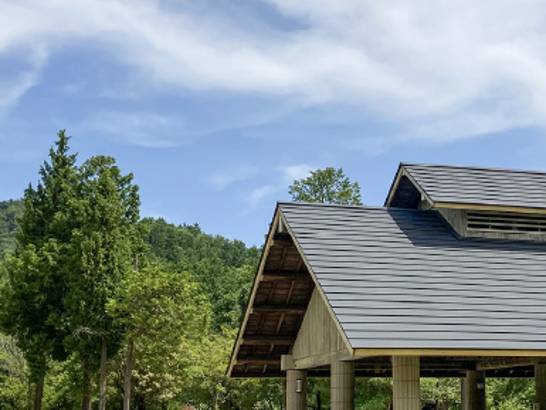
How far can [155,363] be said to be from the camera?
37.1 metres

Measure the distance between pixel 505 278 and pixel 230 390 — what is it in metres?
31.6

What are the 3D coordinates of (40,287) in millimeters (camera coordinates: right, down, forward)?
(-10774, 3884, 39250)

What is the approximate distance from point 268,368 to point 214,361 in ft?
64.6

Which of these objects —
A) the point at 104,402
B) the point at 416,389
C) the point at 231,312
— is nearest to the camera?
the point at 416,389

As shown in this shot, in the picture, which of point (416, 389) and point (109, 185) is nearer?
point (416, 389)

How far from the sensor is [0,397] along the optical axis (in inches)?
2100

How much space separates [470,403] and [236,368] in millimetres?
6653

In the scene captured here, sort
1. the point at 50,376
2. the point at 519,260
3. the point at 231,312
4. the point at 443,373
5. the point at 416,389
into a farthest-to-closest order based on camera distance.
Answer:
the point at 231,312, the point at 50,376, the point at 443,373, the point at 519,260, the point at 416,389

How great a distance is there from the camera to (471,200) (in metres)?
17.2

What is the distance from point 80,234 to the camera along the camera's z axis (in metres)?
37.5

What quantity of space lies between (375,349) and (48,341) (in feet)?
94.8

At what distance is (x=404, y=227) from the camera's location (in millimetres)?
17397

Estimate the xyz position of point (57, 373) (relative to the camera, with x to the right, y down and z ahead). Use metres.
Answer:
(-11.94, 9.48, 46.63)

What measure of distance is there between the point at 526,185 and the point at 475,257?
319 centimetres

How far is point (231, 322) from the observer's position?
217 feet

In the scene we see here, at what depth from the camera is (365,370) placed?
21.9 m

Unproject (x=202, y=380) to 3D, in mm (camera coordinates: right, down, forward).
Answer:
(-3578, 9026, 41767)

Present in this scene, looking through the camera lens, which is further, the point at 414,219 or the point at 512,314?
the point at 414,219

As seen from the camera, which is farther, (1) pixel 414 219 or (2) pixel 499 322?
(1) pixel 414 219

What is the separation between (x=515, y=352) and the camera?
1297 centimetres

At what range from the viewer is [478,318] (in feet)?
45.5

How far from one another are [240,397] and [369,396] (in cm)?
801
